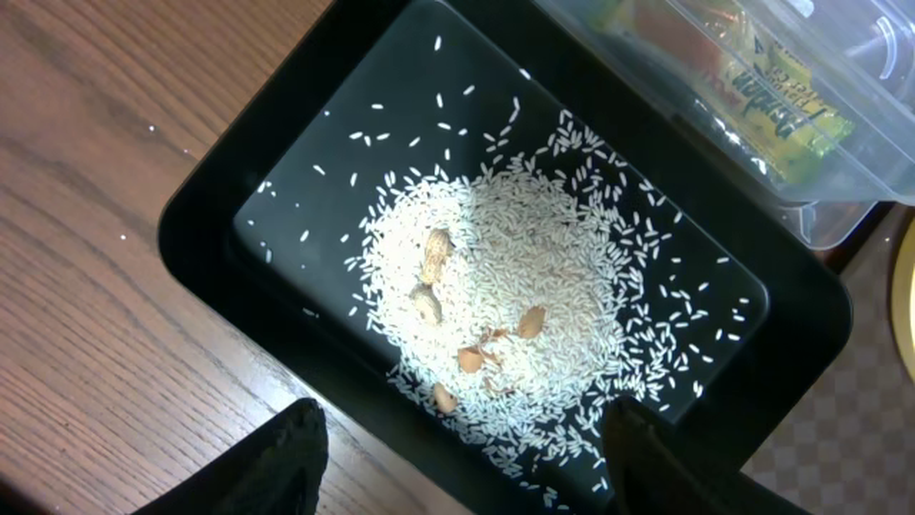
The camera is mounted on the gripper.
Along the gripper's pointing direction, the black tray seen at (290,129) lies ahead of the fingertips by 6in.
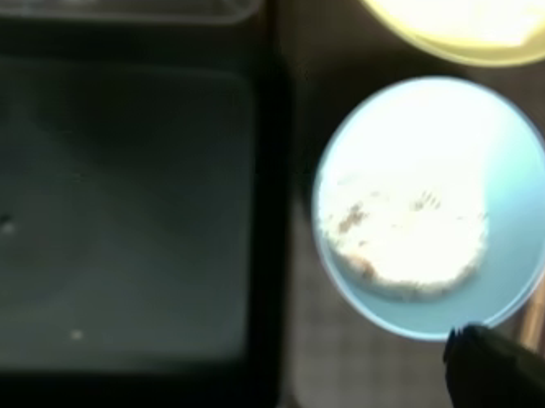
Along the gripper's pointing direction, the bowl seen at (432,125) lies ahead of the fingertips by 7in.
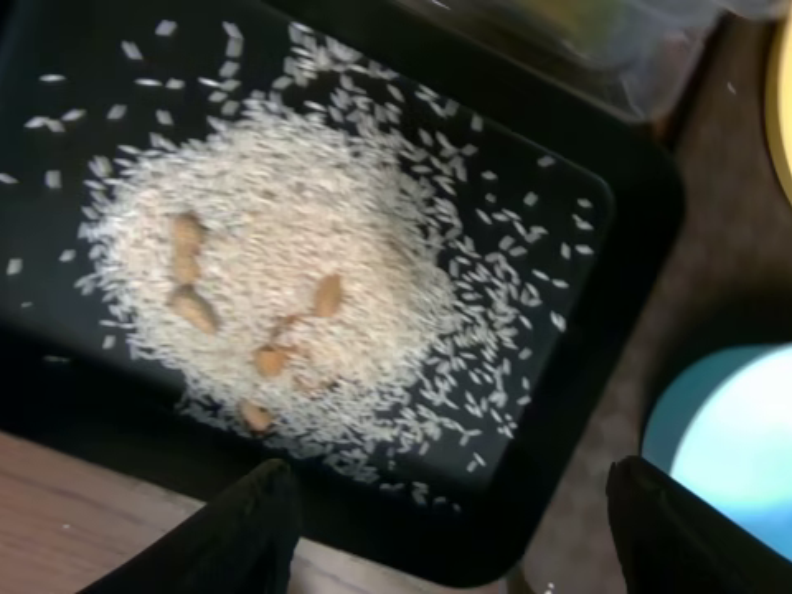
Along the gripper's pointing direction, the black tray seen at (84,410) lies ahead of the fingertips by 4in.
